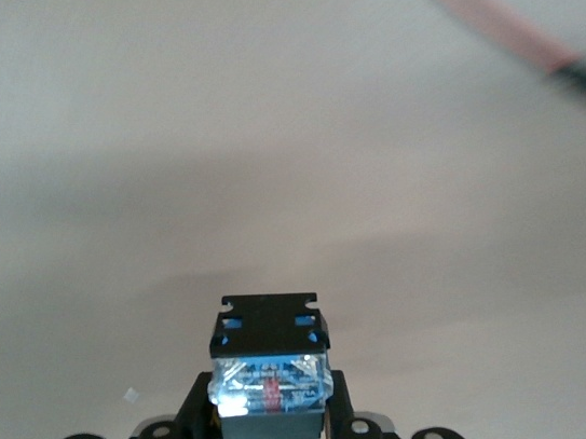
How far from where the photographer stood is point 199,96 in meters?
0.18

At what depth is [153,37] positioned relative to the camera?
0.17 metres

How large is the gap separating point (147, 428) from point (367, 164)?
0.454ft

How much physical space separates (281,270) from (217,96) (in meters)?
0.09

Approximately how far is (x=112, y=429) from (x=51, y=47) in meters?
0.20

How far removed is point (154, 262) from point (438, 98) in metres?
0.15

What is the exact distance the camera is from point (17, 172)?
0.618 ft

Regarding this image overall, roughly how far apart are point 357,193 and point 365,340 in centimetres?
8.1

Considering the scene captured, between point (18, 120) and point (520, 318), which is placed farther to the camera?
point (520, 318)

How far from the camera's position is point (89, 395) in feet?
0.74

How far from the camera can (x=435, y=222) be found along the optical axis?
204 mm

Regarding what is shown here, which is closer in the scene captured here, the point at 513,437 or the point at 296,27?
the point at 296,27

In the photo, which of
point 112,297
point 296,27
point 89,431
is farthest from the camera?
point 89,431

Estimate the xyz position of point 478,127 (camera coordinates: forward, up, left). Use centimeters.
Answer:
(19.2, 4.2, -8.5)

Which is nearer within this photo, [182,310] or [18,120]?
[18,120]

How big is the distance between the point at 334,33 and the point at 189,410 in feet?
0.51

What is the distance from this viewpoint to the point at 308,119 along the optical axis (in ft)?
0.61

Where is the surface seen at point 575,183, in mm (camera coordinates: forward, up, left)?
(202, 17, -138)

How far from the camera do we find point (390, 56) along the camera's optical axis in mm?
181

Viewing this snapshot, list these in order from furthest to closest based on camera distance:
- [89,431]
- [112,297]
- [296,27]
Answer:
[89,431], [112,297], [296,27]

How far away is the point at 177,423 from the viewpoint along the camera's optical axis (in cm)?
12.0

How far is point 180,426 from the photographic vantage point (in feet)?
0.38

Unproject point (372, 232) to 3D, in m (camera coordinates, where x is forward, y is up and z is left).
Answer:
(0.204, -0.006, -0.039)
